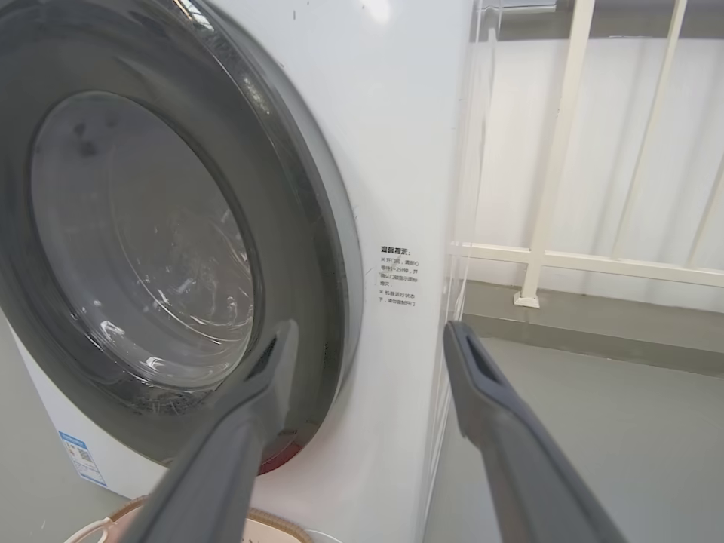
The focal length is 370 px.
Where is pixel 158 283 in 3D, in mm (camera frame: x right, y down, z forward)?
(-250, 16, 450)

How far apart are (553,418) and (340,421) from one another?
0.672 meters

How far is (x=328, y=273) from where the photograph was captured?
0.259m

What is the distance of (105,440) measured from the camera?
21.01 inches

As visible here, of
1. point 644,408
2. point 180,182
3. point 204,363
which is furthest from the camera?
point 644,408

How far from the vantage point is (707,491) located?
631mm

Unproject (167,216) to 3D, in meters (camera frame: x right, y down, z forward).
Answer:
(-0.213, -0.059, 0.405)

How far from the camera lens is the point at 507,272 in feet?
4.254

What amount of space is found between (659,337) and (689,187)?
1.447 feet

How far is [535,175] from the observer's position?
1164mm

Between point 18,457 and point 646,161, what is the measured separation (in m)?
1.653

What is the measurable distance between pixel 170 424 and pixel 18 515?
0.485 m

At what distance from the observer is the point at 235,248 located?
0.369 meters

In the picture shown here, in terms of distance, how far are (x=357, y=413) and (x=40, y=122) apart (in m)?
0.413

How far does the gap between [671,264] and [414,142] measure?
4.143 feet

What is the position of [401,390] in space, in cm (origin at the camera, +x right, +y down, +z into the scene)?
(3.5, 10.6, 32.1)

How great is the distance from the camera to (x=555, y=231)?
4.016 feet

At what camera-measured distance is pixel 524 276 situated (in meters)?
1.280

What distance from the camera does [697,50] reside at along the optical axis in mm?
974

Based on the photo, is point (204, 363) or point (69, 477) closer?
point (204, 363)

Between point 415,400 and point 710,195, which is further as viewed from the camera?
point 710,195

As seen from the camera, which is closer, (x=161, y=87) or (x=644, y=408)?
(x=161, y=87)

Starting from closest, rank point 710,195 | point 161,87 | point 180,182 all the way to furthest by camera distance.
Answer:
point 161,87
point 180,182
point 710,195
